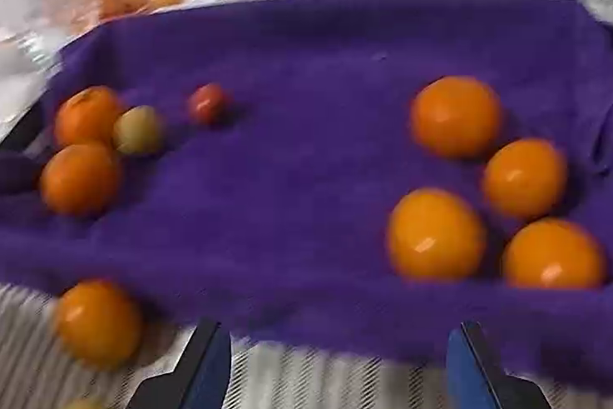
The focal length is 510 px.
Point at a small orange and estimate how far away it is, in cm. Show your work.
Location: (454, 114)
Endpoints: (410, 117), (501, 117)
Size in pixels = 501 - 410 = 91 px
Real size ≈ 4.0 cm
Distance from the camera = focal length × real size / size in pixels = 510 × 4.0 / 91 = 22.4 cm
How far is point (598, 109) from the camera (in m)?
0.198
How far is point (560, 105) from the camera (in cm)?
23.4
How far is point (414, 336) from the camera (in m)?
0.161
